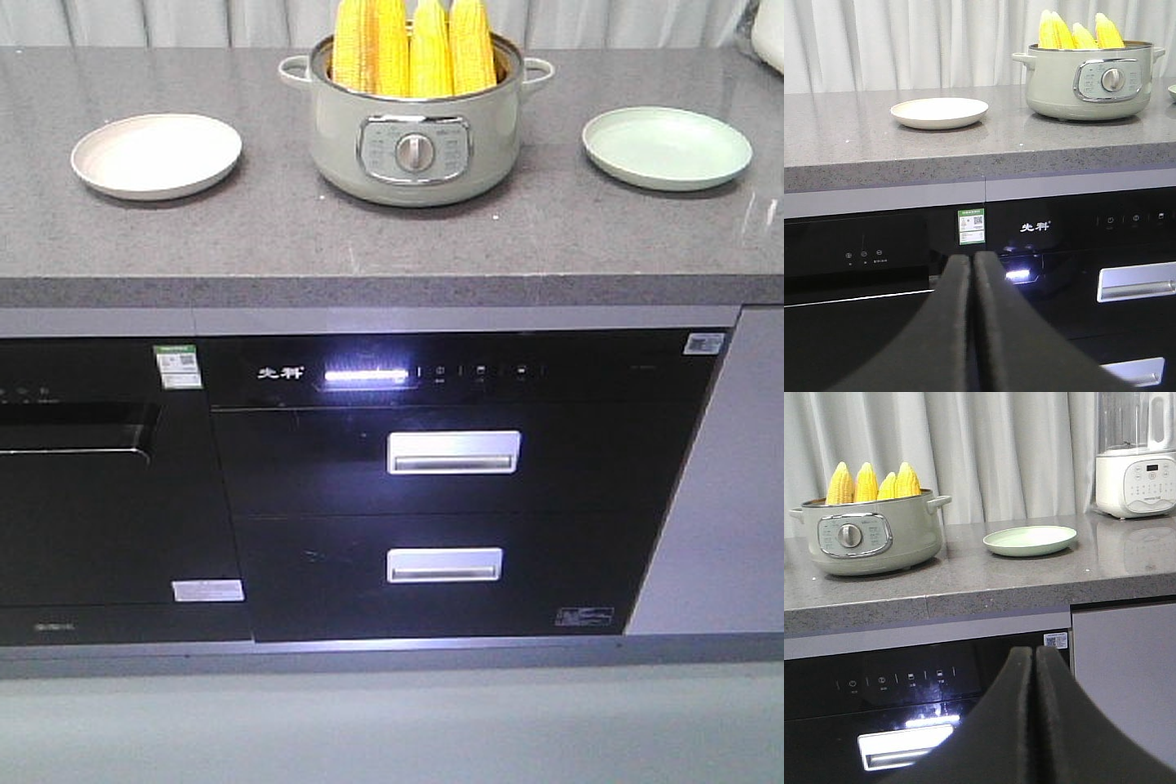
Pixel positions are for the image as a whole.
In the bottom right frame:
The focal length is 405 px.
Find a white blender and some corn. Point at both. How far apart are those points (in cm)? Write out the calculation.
White blender: pixel (1137, 458), depth ≈ 103.7 cm
Corn: pixel (871, 482), depth ≈ 86.6 cm
Offset across the image ≈ 61.5 cm
Depth offset = 103.7 - 86.6 = 17.1 cm
Straight-line distance = √(offset across the image² + depth offset²) = √(61.5² + 17.1²) = 63.8 cm
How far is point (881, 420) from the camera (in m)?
1.149
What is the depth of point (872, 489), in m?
0.858
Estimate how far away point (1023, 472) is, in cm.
123.1
